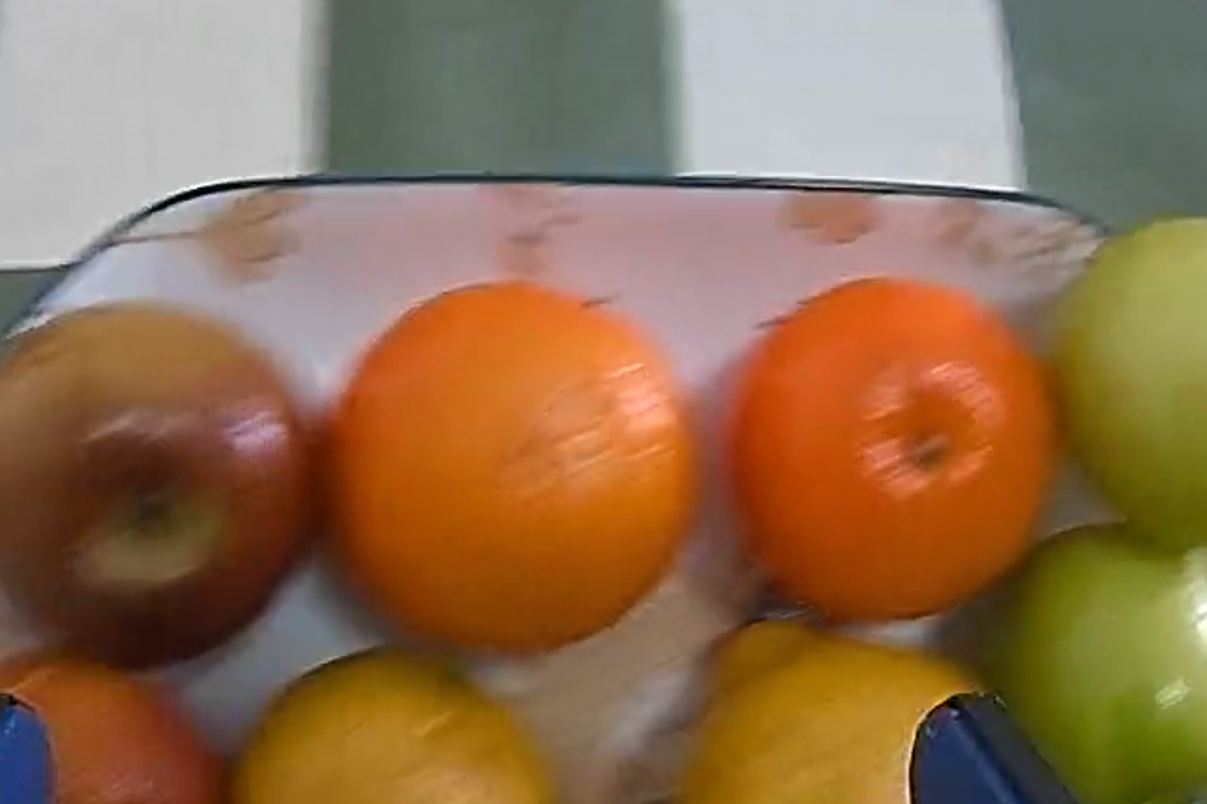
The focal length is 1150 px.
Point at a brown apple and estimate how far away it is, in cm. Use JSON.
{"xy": [139, 452], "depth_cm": 17.1}
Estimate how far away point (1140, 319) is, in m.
0.172
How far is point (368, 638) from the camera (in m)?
0.219
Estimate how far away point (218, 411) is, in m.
0.177
